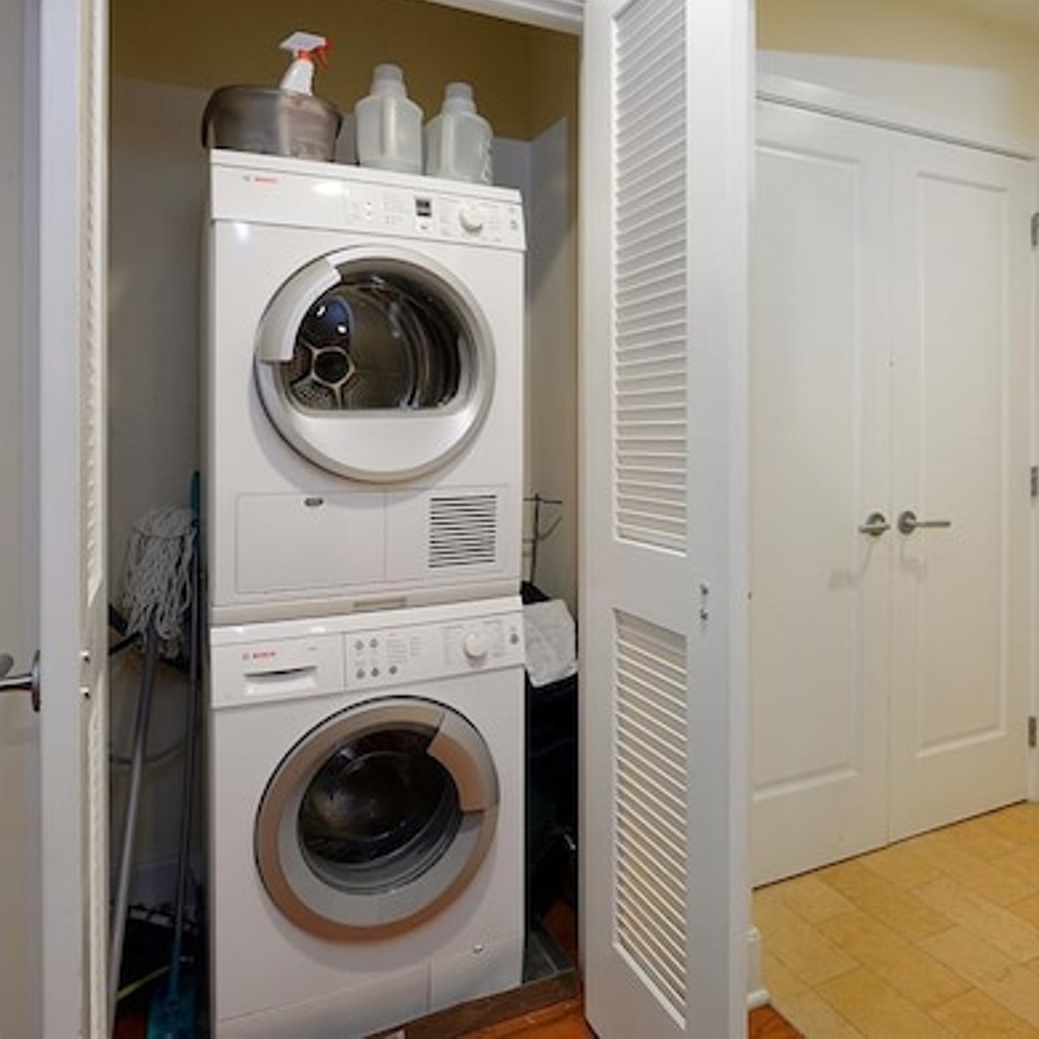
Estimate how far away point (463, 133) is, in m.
1.697
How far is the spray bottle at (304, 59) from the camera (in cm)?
154.1
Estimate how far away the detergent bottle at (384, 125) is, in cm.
163.9
